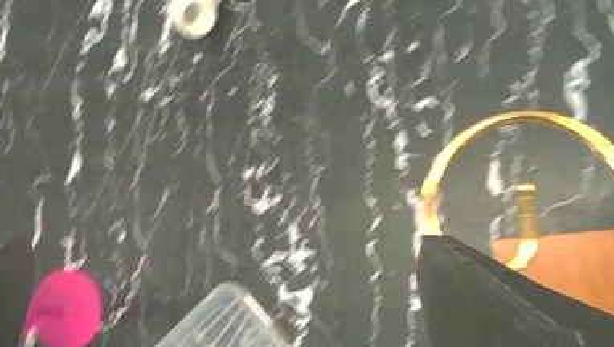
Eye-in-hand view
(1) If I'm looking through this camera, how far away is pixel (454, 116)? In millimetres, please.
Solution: 547 mm
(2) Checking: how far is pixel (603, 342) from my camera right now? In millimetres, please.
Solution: 90 mm
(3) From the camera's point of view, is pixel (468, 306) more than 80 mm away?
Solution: yes
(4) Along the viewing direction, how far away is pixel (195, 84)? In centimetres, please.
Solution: 61 cm
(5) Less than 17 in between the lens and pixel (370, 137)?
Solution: no
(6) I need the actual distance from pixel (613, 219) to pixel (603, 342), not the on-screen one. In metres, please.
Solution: 0.45 m
